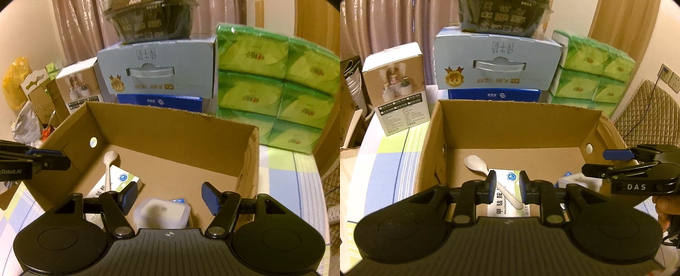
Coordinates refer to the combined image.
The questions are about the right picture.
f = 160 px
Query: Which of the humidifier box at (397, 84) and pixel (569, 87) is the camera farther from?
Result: pixel (569, 87)
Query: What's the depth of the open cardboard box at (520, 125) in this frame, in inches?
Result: 11.8in
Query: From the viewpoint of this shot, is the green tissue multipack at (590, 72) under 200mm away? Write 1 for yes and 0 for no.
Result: 0
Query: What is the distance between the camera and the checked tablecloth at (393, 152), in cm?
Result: 28.7cm
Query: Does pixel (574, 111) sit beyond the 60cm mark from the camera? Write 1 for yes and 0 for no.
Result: 0
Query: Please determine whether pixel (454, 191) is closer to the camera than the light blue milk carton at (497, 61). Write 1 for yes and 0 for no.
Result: 1
